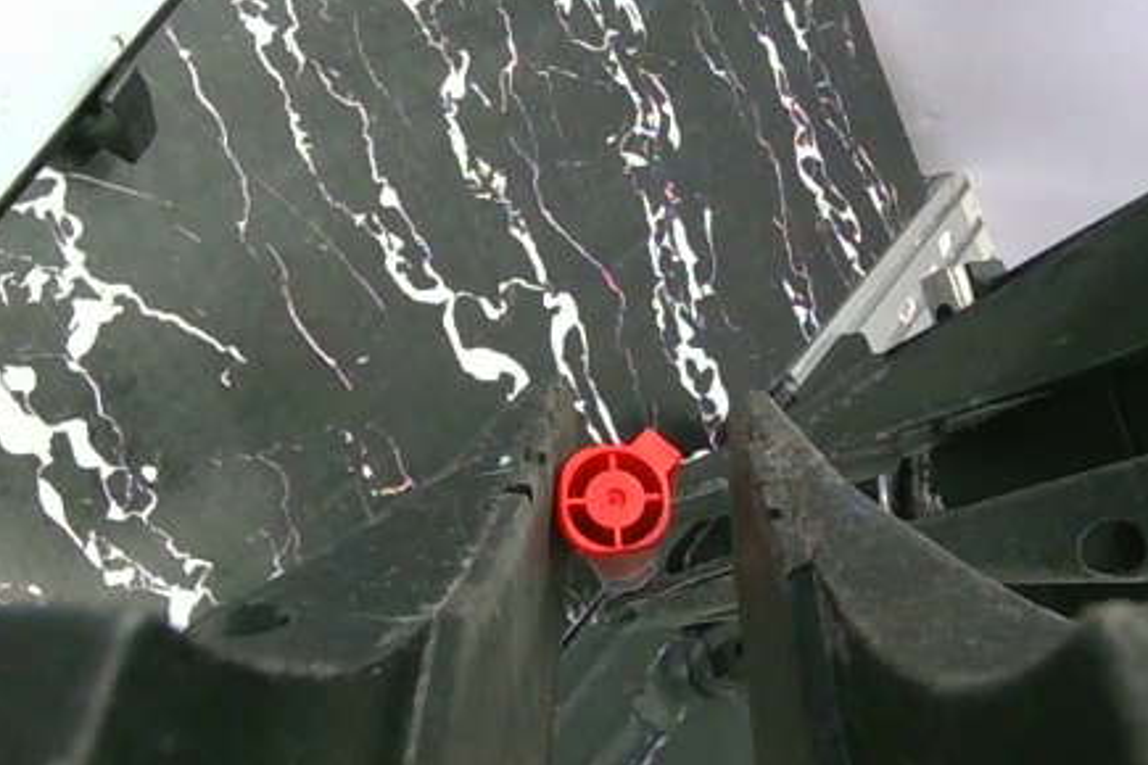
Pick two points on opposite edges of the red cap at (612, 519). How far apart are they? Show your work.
Actual span ≈ 1.7 cm
Edge pixels: (604, 580), (623, 447)
Span in pixels = √((623 - 604)² + (580 - 447)²) = 134 px
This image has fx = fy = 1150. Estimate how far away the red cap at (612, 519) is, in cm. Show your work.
Distance = focal length · actual span / span in pixels = 1150 · 1.7 / 134 = 14.6 cm
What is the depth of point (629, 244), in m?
0.492
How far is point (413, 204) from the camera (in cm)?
40.2
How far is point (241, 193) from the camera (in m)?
0.350
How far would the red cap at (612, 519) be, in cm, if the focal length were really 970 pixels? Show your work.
Distance = focal length · actual span / span in pixels = 970 · 1.7 / 134 = 12.3 cm
